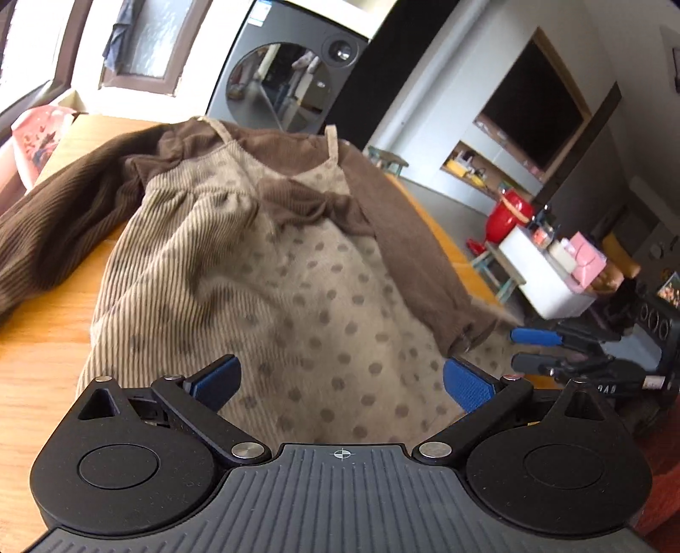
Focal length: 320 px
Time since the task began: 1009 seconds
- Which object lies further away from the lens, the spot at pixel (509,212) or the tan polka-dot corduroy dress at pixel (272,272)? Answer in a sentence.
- It would be the spot at pixel (509,212).
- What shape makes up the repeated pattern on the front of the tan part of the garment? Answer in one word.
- Dots
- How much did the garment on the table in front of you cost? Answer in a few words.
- Can't tell from the photo
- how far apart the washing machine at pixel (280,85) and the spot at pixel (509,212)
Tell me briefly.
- Just about 1.515 meters.
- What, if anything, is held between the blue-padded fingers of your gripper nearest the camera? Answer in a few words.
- Nothing, it's open and empty
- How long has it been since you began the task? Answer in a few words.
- 1009 seconds
